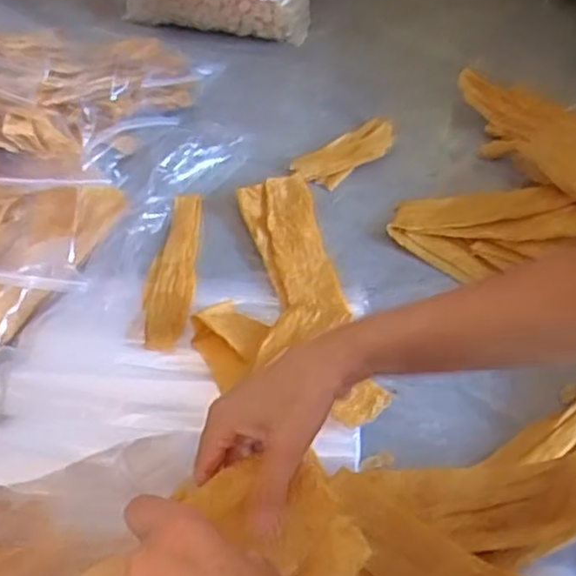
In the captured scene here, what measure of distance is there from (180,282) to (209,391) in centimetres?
21.2

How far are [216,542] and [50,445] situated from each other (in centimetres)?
61.3

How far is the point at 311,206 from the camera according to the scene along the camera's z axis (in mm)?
1107

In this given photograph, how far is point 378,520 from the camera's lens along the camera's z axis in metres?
0.737

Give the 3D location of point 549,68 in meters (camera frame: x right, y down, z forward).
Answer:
(0.501, -0.420, 1.287)

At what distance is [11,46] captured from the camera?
108.0 centimetres

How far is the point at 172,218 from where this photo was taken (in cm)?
112.4

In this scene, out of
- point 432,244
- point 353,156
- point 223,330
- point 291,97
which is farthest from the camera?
point 291,97

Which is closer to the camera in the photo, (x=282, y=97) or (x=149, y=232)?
(x=149, y=232)

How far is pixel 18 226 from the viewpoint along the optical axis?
0.960 metres

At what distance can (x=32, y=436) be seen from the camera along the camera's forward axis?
86.6cm

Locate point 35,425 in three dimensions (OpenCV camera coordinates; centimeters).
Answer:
(-30.6, 16.5, 87.3)

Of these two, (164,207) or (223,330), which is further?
(164,207)

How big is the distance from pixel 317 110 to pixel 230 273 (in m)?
0.432

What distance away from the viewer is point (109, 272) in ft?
3.311

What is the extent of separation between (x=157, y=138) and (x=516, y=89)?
663 millimetres

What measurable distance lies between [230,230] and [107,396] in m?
0.367

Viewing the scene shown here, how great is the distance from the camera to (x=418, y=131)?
4.023 feet

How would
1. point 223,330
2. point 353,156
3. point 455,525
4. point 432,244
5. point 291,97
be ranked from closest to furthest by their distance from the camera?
point 455,525
point 223,330
point 432,244
point 353,156
point 291,97

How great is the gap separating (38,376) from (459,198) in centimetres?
68.2

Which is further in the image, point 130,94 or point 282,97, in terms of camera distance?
point 282,97

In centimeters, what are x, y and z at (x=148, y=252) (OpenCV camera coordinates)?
(-21.2, -5.5, 106.7)

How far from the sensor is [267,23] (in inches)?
56.38
